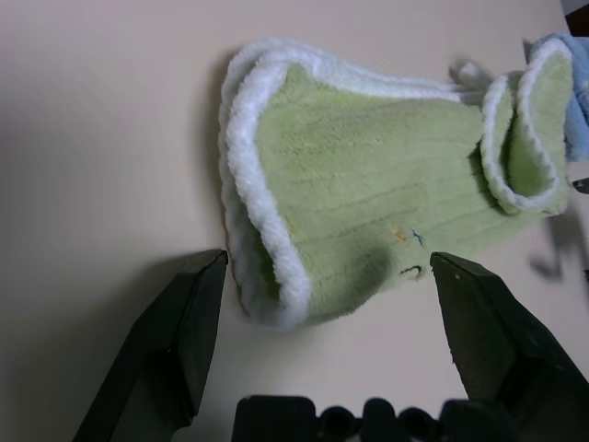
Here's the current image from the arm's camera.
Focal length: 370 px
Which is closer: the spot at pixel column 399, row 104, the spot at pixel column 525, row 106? the spot at pixel column 399, row 104
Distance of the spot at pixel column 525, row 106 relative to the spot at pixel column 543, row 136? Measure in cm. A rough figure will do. 3 centimeters
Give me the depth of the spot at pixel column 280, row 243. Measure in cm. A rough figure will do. 11 centimeters
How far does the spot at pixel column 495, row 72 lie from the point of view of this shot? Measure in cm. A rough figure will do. 35 centimeters
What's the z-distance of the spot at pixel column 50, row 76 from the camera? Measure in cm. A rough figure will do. 11 centimeters
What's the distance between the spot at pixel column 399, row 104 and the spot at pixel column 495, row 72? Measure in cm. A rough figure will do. 24 centimeters
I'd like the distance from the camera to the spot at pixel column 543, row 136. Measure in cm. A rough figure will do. 25 centimeters
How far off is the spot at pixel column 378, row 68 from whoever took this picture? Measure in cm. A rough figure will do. 22 centimeters
